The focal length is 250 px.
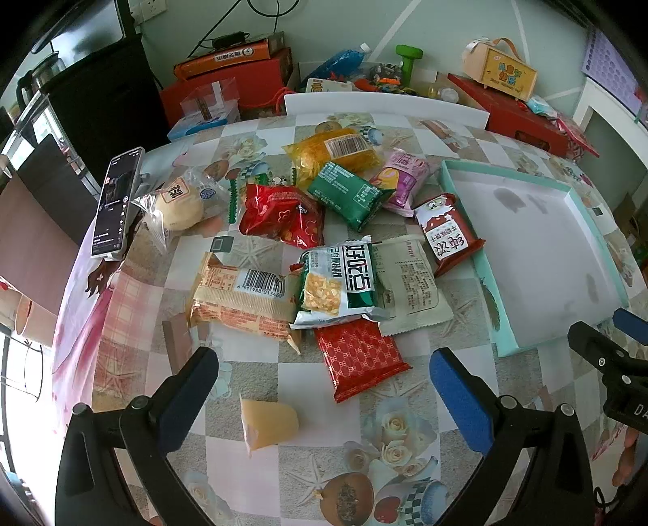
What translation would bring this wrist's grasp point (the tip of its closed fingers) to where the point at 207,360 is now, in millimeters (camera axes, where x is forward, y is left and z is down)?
(-36, 50, 1)

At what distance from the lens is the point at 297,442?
15.3 cm

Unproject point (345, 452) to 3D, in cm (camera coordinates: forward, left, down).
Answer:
(14.8, -1.6, 12.6)

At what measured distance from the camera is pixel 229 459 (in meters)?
0.145

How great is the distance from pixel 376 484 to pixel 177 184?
0.324 metres

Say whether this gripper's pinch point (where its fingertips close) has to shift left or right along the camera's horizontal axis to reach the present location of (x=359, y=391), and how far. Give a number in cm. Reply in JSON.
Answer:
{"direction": "right", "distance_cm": 2.6}

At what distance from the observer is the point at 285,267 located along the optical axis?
222 millimetres

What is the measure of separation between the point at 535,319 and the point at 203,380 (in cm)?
28.0

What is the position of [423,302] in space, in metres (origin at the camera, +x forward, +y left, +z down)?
(0.183, -0.078, 0.018)

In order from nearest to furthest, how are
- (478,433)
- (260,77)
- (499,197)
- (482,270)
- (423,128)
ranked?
1. (478,433)
2. (482,270)
3. (499,197)
4. (423,128)
5. (260,77)

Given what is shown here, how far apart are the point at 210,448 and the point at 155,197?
24.3cm

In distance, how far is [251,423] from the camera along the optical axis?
0.414 feet

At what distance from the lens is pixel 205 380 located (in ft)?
0.300

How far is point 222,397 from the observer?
0.170 meters

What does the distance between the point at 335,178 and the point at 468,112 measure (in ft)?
1.212

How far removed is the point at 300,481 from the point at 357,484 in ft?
0.137

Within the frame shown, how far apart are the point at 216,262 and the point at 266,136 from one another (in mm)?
236

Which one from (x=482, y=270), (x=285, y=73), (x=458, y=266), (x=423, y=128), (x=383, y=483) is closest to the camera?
(x=383, y=483)

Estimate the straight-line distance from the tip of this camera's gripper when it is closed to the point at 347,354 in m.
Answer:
0.050

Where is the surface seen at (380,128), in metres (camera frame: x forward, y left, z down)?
(0.321, -0.087, -0.227)

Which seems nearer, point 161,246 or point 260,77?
point 161,246

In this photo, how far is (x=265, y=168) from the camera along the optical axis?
29.2 cm

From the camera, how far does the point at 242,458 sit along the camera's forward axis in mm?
146

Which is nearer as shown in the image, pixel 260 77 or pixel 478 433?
pixel 478 433

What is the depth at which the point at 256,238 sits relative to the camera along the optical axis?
0.779 feet

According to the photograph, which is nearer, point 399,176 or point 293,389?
point 293,389

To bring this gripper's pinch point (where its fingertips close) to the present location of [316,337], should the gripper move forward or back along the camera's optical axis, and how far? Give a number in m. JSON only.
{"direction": "forward", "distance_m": 0.061}
